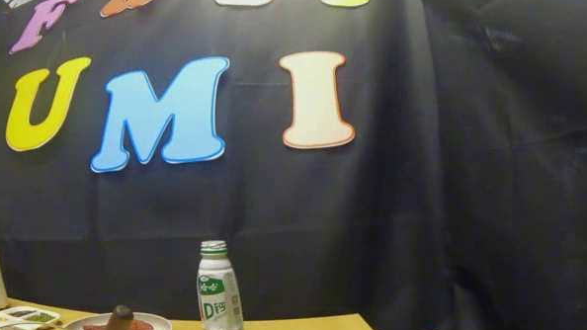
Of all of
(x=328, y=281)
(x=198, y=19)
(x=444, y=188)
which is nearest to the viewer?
(x=328, y=281)

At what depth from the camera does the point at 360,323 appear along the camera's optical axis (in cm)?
52.4

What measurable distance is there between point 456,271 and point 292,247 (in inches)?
15.32

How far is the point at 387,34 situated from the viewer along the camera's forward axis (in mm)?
859

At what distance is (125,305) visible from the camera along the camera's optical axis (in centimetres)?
59.5

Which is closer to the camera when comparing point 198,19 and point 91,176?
point 91,176

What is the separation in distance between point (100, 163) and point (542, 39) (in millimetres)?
1021

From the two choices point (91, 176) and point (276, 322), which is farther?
point (91, 176)

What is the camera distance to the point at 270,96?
776 millimetres

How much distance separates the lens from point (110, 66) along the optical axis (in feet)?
2.608

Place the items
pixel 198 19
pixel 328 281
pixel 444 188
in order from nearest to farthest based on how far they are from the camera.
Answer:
pixel 328 281 < pixel 444 188 < pixel 198 19

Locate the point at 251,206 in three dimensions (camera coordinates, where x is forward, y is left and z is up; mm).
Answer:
(684, 91, -100)

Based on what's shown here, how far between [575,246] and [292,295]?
566 millimetres

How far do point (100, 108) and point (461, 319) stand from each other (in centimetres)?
108.9

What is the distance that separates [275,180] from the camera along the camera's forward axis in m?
0.706

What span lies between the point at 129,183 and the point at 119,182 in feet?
0.104

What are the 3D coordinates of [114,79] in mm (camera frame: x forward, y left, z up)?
(781, 507, 291)

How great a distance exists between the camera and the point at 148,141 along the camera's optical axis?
0.725m

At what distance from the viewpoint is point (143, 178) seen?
2.288 feet

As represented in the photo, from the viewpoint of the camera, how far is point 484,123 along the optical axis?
0.622 m

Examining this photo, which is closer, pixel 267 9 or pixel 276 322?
pixel 276 322

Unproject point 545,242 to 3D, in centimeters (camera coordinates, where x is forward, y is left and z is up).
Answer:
(43.4, -44.5, -14.3)

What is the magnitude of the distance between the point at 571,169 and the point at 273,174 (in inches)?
23.46
